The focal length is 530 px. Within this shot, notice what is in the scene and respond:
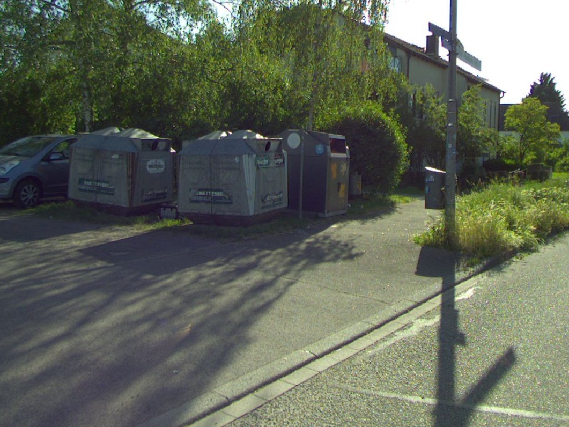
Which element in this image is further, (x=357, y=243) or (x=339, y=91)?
(x=339, y=91)

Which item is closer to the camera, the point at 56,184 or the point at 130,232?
the point at 130,232

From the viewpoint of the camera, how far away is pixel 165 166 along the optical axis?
1039 centimetres

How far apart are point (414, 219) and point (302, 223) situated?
309 centimetres

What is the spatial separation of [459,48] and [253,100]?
25.4 feet

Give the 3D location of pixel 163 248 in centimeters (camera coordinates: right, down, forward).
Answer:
(-161, 45, 711)

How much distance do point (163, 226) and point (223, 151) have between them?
1.54m

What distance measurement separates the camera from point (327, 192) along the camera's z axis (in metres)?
10.8

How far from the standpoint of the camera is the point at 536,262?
27.0ft

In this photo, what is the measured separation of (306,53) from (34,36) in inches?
269

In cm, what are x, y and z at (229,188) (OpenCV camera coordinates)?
(-90, -40, 873)

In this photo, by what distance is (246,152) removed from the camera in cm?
851

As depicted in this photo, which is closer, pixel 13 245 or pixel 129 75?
pixel 13 245

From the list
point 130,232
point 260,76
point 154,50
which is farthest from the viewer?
point 260,76

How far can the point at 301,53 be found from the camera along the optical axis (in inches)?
494

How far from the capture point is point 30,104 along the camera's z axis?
17.4 m

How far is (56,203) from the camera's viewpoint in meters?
9.78

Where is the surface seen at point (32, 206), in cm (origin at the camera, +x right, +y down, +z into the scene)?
(-471, -13, 980)

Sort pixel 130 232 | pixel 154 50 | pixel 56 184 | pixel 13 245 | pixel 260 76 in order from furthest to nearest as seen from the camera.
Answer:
1. pixel 260 76
2. pixel 154 50
3. pixel 56 184
4. pixel 130 232
5. pixel 13 245

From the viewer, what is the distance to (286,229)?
904 cm

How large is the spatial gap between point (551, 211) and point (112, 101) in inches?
433

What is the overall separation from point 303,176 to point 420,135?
50.6 ft

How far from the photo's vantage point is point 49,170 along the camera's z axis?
10318mm
